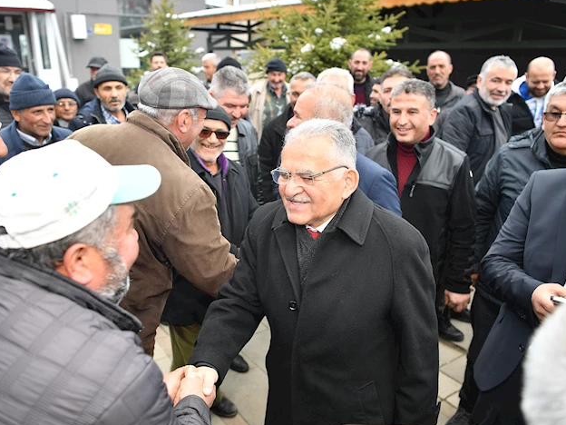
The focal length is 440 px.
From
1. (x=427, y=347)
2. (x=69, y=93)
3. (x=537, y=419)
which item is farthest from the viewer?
(x=69, y=93)

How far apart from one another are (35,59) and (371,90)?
12.0 m

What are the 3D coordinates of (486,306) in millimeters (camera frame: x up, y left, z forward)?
(-581, -1253, 2776)

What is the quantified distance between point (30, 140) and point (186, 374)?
2957mm

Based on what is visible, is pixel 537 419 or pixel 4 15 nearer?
pixel 537 419

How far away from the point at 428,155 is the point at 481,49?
7.55m

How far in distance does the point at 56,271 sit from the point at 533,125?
17.2ft

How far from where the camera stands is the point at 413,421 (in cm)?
191

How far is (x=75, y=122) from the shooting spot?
5085 mm

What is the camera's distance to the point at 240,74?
4440 mm

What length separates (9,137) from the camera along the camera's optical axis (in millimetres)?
3580

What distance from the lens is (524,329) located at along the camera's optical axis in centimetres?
223

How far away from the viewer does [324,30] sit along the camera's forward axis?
7033 mm

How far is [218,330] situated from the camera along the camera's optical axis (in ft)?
6.42

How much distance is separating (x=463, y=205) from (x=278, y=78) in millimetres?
3807

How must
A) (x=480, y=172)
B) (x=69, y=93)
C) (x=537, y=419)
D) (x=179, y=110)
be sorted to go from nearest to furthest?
(x=537, y=419) → (x=179, y=110) → (x=480, y=172) → (x=69, y=93)

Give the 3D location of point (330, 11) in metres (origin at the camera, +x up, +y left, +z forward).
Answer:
(3.11, -0.73, 6.90)

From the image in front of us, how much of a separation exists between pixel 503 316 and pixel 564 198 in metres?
0.67

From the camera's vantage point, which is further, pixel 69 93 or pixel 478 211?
pixel 69 93

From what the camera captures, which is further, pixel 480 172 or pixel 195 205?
pixel 480 172

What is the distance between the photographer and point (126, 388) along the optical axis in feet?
3.32

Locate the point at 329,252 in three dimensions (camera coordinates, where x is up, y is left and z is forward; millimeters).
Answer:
(-169, -193, 1844)

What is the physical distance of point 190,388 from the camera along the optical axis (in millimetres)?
1618
